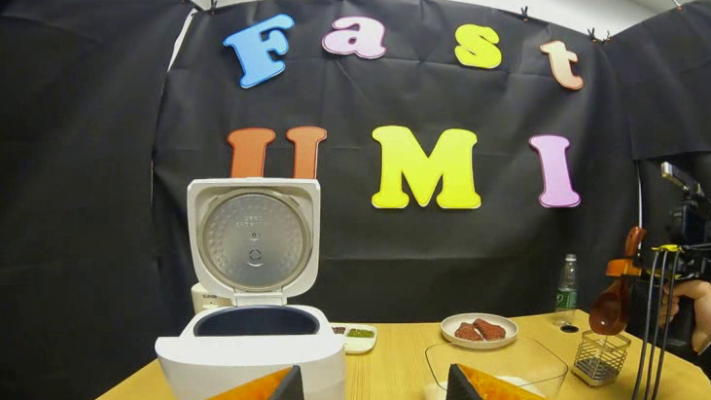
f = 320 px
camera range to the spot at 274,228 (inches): 19.4
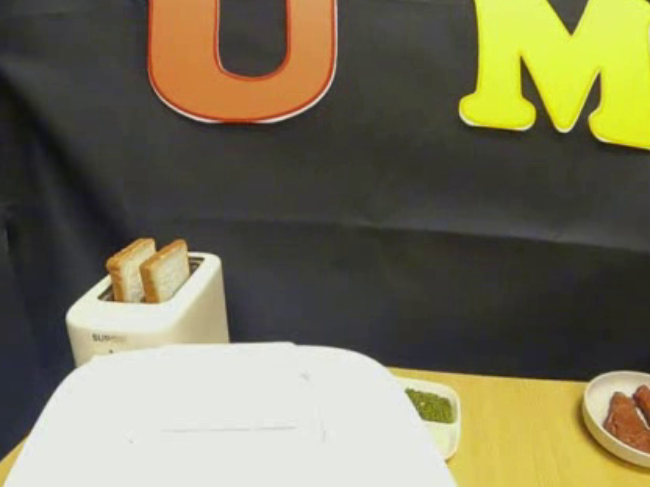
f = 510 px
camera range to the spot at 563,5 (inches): 22.7
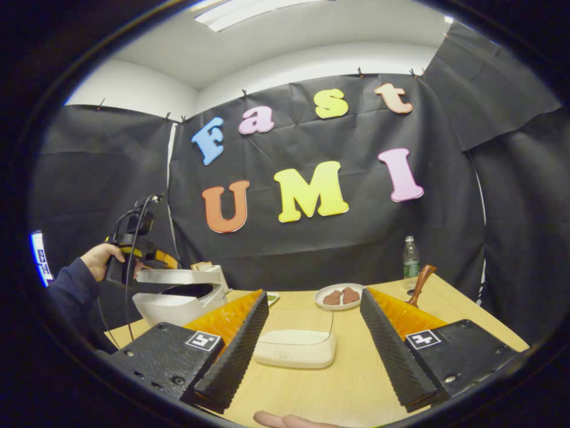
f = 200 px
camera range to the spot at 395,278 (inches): 29.4
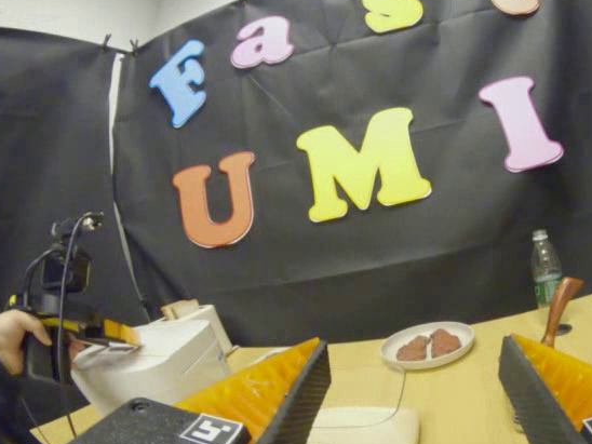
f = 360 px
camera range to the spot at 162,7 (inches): 59.9
